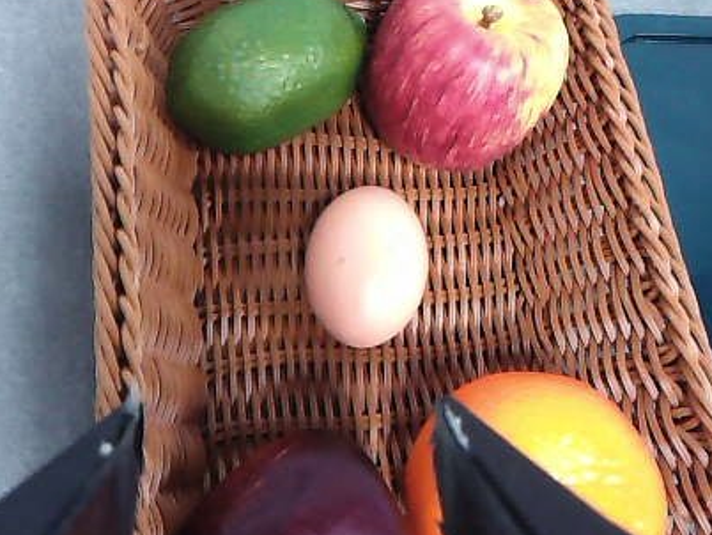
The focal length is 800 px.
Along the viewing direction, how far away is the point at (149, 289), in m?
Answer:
About 0.247 meters
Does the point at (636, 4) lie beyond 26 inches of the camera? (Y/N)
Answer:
N
